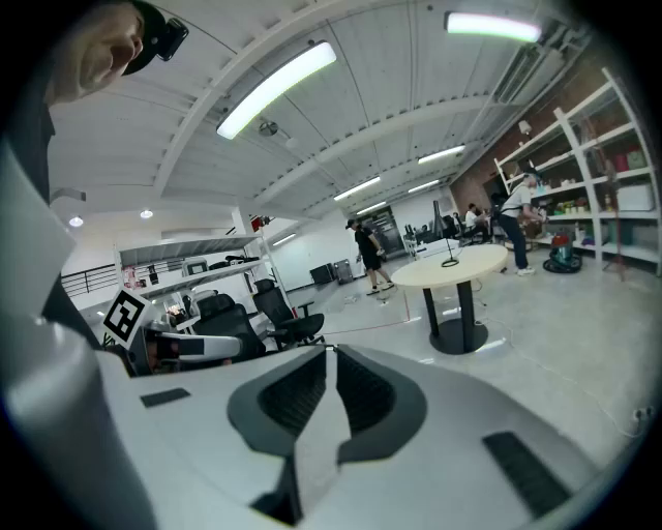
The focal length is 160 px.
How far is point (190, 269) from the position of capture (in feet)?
4.754

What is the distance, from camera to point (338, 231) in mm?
5470

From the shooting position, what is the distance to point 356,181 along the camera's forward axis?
4.036 metres

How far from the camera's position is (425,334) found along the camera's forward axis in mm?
1451

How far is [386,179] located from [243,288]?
5.575m

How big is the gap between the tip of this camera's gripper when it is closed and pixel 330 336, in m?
2.340

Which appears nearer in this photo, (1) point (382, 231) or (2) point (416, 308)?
(2) point (416, 308)

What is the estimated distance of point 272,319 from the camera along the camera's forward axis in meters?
1.714

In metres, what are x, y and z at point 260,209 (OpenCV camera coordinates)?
(-1.663, -1.352, 3.242)

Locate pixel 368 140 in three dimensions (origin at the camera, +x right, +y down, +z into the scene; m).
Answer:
(0.585, -2.099, 2.082)

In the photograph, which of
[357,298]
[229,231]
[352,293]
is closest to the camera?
[357,298]

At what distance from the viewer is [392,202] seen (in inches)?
219.55

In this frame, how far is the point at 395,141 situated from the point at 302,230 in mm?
4227

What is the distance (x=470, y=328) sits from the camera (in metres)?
0.944

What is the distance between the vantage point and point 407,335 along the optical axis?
157.6cm

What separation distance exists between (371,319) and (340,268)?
3514 mm

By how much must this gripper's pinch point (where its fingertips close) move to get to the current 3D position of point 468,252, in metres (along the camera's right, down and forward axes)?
(1.239, -0.205, 1.045)

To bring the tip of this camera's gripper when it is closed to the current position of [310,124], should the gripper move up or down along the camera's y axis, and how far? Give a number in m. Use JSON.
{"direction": "up", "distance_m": 2.009}

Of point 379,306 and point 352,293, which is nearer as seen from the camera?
point 379,306

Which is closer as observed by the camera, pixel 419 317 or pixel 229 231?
pixel 419 317

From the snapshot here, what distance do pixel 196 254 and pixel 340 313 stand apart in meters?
2.742

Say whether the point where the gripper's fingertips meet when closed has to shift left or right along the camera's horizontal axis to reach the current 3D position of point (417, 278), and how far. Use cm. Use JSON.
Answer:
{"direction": "right", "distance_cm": 62.6}

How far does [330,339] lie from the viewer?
2.180m

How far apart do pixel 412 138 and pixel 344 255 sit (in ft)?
13.188

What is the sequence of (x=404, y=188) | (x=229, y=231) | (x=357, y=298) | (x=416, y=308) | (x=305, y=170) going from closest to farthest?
(x=416, y=308), (x=305, y=170), (x=357, y=298), (x=404, y=188), (x=229, y=231)

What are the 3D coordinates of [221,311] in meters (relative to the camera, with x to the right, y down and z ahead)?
(-1.099, 0.420, 1.322)

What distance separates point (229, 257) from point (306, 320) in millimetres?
1450
